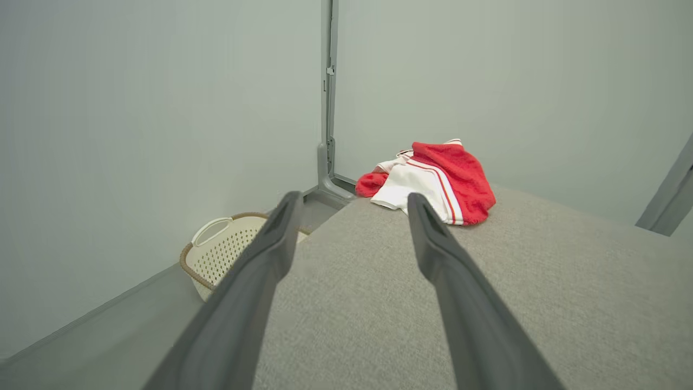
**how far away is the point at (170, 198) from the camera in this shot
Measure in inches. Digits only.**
23.3

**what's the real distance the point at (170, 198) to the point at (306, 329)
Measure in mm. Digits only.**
512

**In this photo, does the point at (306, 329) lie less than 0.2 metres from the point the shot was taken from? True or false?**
false

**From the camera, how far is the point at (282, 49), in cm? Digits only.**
71.6

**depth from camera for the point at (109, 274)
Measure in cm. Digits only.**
53.8

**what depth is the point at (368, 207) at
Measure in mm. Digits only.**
423

